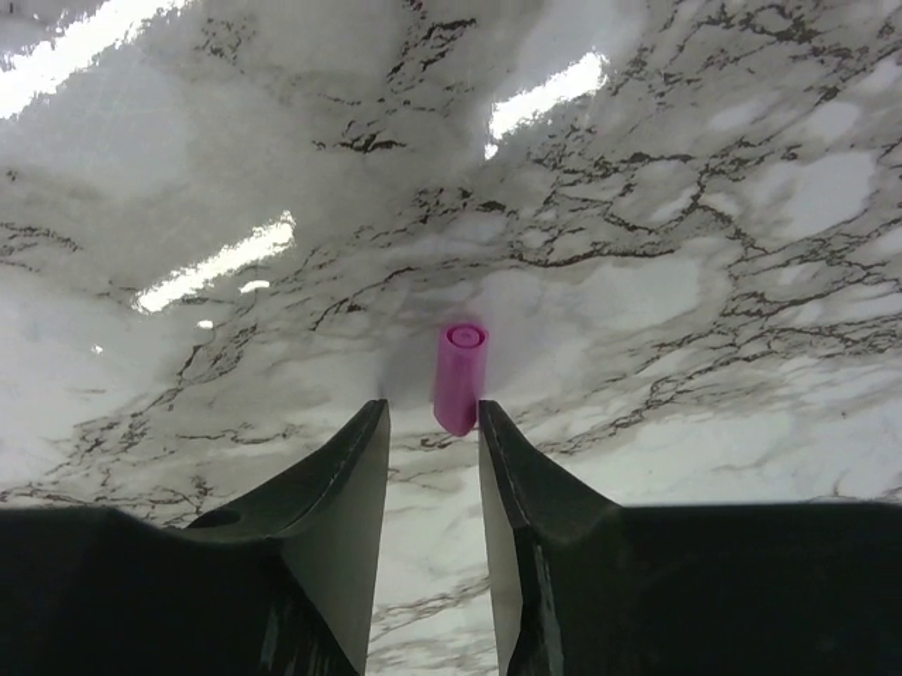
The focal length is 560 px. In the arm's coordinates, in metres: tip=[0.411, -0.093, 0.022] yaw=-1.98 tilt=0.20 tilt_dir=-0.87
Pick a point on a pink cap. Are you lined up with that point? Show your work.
Pink cap: at (461, 341)
Spot straight below the gripper: (431, 408)
Offset right in the image ≈ 0.008 m
Offset up in the image ≈ 0.023 m
Image right, in the arm's axes = (cos(yaw), sin(yaw)) = (cos(-1.98), sin(-1.98)) = (-0.398, -0.917)
Image up, in the arm's axes = (-sin(yaw), cos(yaw)) = (0.917, -0.398)
Move = offset right × image right + offset up × image up = 0.008 × (-0.398, -0.917) + 0.023 × (0.917, -0.398) = (0.018, -0.016) m
Target = tip + move = (0.411, -0.093) + (0.018, -0.016) = (0.429, -0.109) m
Distance to move = √(0.018² + (-0.016)²) = 0.024 m
Lined up (within 0.02 m)? 0.024 ≥ 0.02, so no
